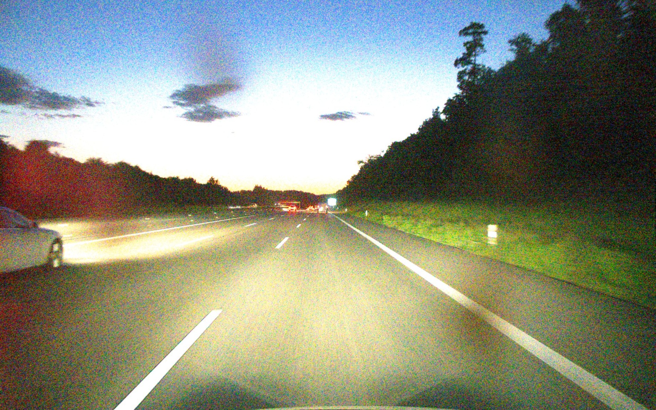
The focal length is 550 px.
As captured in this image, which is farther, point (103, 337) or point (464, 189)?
point (464, 189)

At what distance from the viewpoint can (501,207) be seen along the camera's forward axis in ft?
102

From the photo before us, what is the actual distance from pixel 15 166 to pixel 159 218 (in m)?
50.2

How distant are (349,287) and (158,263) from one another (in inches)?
229

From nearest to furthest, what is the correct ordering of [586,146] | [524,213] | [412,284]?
[412,284], [586,146], [524,213]

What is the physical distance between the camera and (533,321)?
297 inches

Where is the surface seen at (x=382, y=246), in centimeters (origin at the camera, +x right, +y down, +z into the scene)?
(185, 163, 2086)

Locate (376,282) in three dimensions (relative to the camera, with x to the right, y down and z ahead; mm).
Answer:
(873, 1546, 11082)

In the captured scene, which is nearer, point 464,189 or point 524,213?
point 524,213

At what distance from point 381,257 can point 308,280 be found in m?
5.58

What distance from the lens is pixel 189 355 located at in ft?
18.0

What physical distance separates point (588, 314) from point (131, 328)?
6.40m

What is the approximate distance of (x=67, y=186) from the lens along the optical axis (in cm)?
7635

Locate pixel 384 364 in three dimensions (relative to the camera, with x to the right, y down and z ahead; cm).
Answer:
(50, 151, 538)

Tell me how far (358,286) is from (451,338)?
414cm

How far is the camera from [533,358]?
573cm

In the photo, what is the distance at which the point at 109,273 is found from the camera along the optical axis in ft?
38.5

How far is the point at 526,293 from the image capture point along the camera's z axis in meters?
10.1

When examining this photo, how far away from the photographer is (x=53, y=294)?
9.04 m

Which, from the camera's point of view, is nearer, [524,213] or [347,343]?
[347,343]

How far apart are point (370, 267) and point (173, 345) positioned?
825 centimetres

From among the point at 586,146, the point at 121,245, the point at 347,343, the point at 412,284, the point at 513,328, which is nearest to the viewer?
the point at 347,343

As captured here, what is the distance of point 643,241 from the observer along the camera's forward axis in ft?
52.4
